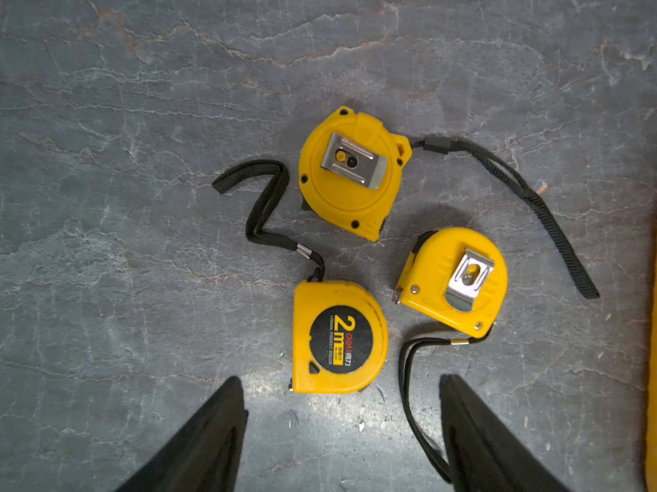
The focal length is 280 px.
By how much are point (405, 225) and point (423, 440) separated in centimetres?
12.8

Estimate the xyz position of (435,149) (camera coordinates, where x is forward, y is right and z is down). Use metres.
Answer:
(0.172, 0.068, -0.058)

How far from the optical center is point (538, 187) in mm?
178

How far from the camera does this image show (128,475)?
181 millimetres

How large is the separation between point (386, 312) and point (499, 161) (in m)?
0.12

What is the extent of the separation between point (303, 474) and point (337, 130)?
20.1 cm

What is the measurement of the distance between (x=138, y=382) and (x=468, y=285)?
0.687 ft

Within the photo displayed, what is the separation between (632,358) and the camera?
0.18m

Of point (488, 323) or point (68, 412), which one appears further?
point (68, 412)

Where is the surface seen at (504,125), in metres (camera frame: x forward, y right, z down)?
(0.177, 0.117, -0.075)

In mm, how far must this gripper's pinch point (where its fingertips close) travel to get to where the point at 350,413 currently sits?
101

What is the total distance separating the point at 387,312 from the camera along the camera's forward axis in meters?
0.18

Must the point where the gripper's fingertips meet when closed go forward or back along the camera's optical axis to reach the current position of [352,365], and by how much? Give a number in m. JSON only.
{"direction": "forward", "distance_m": 0.058}

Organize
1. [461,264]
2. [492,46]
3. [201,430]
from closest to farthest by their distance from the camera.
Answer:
[201,430]
[461,264]
[492,46]

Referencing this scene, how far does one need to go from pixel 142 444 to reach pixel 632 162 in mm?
366

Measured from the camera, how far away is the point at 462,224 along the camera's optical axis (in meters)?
0.18

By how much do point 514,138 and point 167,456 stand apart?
226 mm

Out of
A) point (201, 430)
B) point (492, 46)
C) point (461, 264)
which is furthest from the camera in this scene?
point (492, 46)

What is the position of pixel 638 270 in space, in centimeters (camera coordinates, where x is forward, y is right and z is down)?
(17.9, 21.1, 1.5)

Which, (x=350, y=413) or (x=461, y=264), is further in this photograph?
(x=350, y=413)

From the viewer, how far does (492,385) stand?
0.18 m

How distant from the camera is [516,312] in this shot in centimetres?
18.0

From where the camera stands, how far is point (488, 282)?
0.516 feet

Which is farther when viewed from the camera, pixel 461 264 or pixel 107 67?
pixel 107 67

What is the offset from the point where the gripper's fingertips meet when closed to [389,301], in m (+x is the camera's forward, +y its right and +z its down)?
(0.084, 0.037, -0.014)

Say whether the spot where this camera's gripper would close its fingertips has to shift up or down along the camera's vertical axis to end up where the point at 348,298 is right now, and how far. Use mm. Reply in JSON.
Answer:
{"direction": "up", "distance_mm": 21}

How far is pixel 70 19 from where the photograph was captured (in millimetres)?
175
